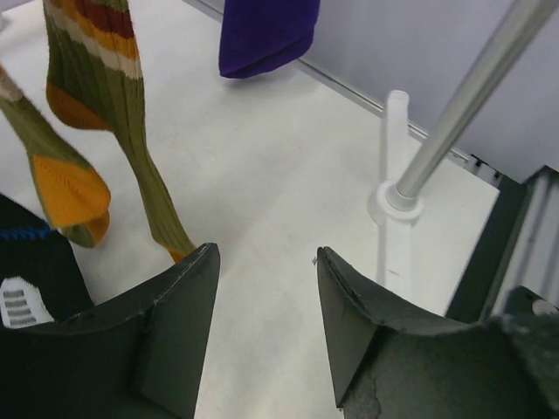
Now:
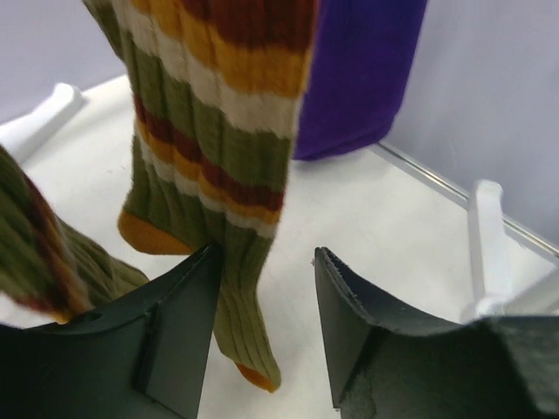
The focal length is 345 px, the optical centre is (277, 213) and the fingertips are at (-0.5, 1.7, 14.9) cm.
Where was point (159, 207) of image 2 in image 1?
[70, 73]
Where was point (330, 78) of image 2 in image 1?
out of view
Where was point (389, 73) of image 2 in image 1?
out of view
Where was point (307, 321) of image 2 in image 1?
[237, 210]
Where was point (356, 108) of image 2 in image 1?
[277, 20]
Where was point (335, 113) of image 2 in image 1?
[258, 25]
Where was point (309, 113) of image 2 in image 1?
[231, 25]
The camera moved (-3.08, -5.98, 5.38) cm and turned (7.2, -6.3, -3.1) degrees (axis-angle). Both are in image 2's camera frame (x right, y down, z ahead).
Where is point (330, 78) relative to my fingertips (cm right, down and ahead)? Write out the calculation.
Same point in image 1: out of view, so can't triangulate
Depth ≈ 33.0 cm
Right of the camera = (x - centre x) · depth / focal length = (330 - 277) · 33.0 / 345 = 5.1 cm
Down from the camera = (y - centre y) · depth / focal length = (78 - 213) · 33.0 / 345 = -12.9 cm
From the fingertips = (right, down, depth) - fingertips = (5.1, -12.9, 33.0) - (-0.5, 1.7, 14.9) = (5.6, -14.6, 18.1) cm
Would the fingertips close on that exact spot? no
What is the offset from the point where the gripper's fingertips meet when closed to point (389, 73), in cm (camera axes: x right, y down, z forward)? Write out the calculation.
Same point in image 1: out of view, so can't triangulate
Depth ≈ 33.3 cm
Right of the camera = (x - centre x) · depth / focal length = (389 - 277) · 33.3 / 345 = 10.8 cm
Down from the camera = (y - centre y) · depth / focal length = (73 - 213) · 33.3 / 345 = -13.5 cm
From the fingertips = (right, down, depth) - fingertips = (10.8, -13.5, 33.3) - (-0.5, 1.7, 14.9) = (11.3, -15.2, 18.4) cm
Would the fingertips close on that exact spot? no
